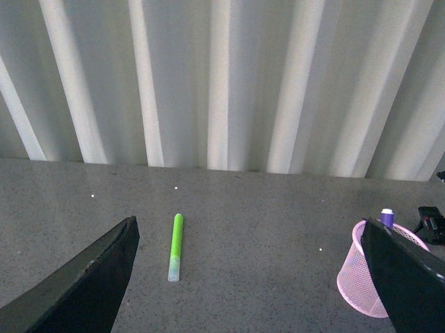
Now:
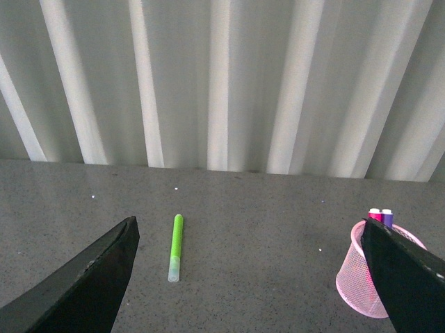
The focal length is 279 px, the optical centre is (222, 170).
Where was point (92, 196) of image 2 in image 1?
[92, 195]
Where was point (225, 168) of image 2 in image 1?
[225, 167]
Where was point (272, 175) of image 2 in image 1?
[272, 175]
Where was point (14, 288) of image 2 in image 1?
[13, 288]
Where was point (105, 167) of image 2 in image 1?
[104, 166]
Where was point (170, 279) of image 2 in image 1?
[169, 279]
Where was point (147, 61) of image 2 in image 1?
[147, 60]
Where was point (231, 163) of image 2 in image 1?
[231, 162]
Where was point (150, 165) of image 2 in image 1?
[150, 164]
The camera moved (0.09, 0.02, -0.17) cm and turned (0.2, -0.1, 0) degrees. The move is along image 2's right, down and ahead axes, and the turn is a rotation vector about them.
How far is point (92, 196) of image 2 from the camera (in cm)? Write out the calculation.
Match in image 1: (92, 195)
Lens distortion: small
Without the rotation = (92, 195) rotated by (-0.2, 0.1, 0) degrees = (93, 196)
Shift in x = 93 − 92 = 1 px, too small to triangulate
Depth by eye ≈ 56.6 cm
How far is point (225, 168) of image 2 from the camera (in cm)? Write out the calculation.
Match in image 1: (225, 167)
Lens distortion: small
Without the rotation = (225, 167) rotated by (-0.2, 0.1, 0) degrees = (225, 168)
Shift in x = 225 − 225 = 0 px, too small to triangulate
Depth by eye ≈ 66.1 cm
